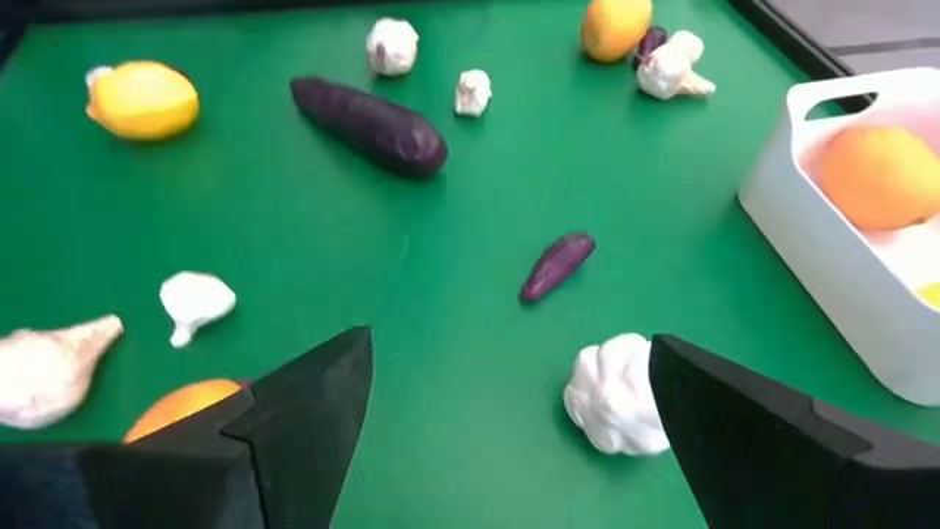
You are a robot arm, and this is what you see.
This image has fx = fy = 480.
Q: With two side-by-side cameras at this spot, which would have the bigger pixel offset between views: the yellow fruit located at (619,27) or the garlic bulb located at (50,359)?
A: the garlic bulb
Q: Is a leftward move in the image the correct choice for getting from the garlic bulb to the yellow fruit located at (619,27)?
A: no
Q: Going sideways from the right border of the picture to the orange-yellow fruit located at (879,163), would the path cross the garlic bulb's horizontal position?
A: no
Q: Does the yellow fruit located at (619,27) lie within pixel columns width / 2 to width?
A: yes
